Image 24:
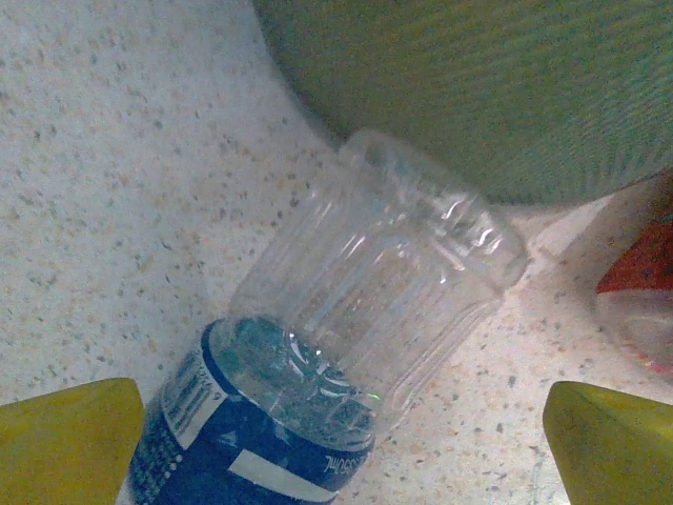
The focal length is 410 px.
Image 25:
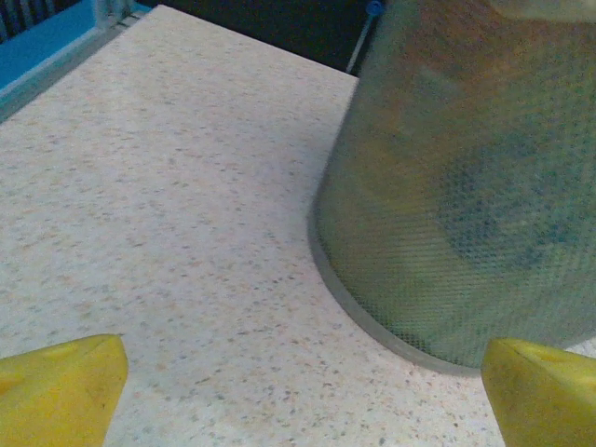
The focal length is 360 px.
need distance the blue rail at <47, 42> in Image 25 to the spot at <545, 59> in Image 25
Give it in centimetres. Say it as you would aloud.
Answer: Forty-six centimetres
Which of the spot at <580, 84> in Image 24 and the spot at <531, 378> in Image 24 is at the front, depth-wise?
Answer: The spot at <580, 84> in Image 24
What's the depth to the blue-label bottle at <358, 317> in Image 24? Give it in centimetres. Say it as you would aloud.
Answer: Sixteen centimetres
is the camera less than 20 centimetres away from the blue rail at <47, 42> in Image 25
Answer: No
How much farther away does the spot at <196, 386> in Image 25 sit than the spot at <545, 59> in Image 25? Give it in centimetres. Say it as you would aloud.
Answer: Eight centimetres
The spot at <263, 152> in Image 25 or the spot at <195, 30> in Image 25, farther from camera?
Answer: The spot at <195, 30> in Image 25
